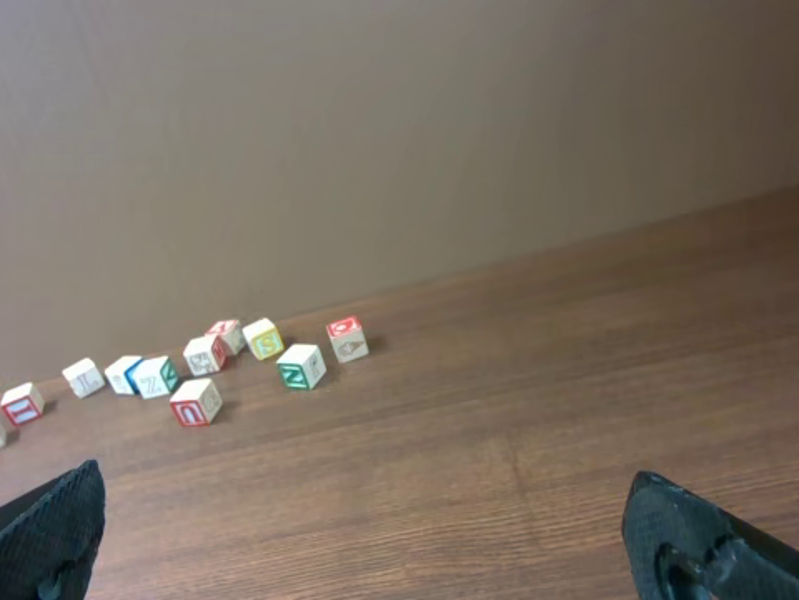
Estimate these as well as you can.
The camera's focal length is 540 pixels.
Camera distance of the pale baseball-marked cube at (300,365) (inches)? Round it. 19 inches
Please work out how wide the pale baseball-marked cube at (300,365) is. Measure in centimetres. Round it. 4 centimetres
